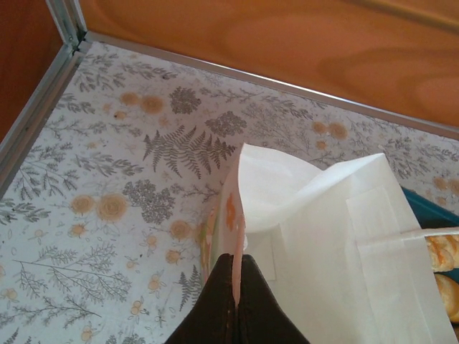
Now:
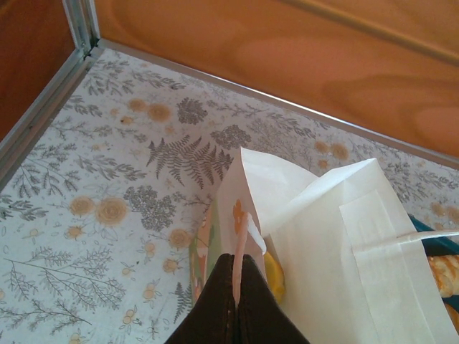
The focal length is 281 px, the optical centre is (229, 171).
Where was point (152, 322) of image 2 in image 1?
[159, 311]
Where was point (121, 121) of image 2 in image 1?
[115, 116]
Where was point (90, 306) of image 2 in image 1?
[99, 300]
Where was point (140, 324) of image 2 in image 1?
[148, 313]
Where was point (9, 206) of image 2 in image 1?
[12, 209]
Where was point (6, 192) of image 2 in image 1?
[8, 196]
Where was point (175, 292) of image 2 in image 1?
[179, 282]
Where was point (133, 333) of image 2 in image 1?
[141, 323]
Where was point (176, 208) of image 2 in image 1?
[175, 199]
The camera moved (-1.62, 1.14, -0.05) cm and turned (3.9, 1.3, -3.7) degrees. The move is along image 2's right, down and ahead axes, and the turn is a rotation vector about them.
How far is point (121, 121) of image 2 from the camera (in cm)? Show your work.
Match in image 1: (115, 116)
Lens distortion: small
Without the rotation = (115, 116) rotated by (-3.9, -1.3, 3.7) degrees = (112, 128)
Disparity in x = 112 − 121 = -9 px, too small to triangulate
Depth by eye ≈ 47.5 cm
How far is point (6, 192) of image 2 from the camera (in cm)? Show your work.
Match in image 1: (8, 196)
Lens distortion: small
Without the rotation = (8, 196) rotated by (-3.9, -1.3, 3.7) degrees = (-6, 201)
Disparity in x = -6 − 6 = -12 px
Pixels from centre = -6 − 229 = -235 px
Depth = (focal length × move right − pixels from centre × move ahead) / disparity = (281 × (-1.62) − (-235) × (-0.05)) / (-12) = (-455.22 − 11.75) / (-12) = -466.97 / (-12) = 38.9 cm
